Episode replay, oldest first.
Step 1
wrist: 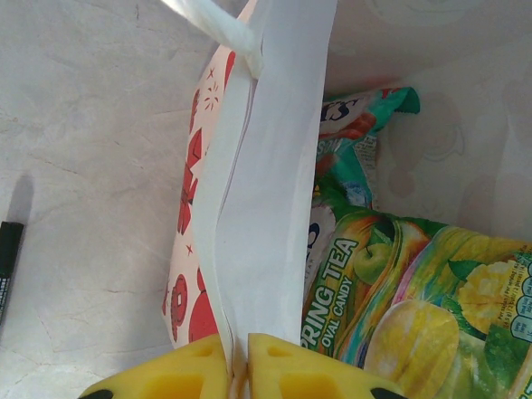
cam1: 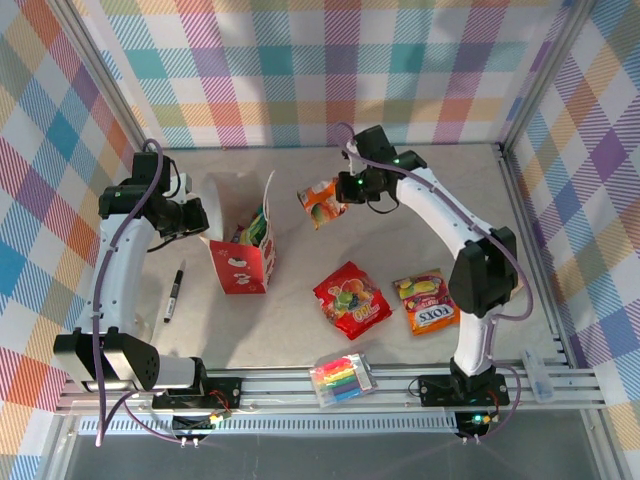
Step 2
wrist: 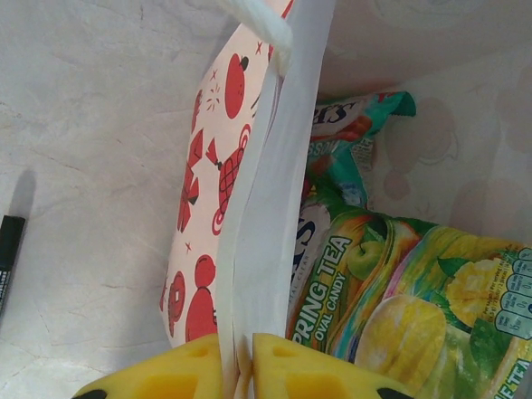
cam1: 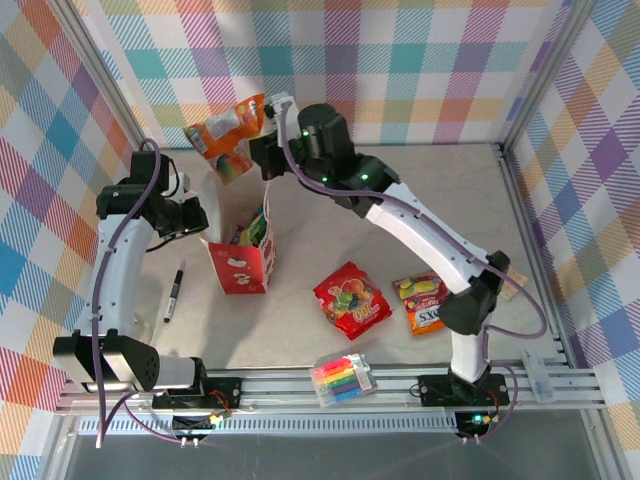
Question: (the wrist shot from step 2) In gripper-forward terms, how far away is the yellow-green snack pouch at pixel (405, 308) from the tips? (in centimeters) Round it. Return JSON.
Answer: {"answer_cm": 6}

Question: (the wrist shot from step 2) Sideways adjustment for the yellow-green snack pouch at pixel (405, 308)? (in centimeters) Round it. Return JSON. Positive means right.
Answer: {"right_cm": 7}

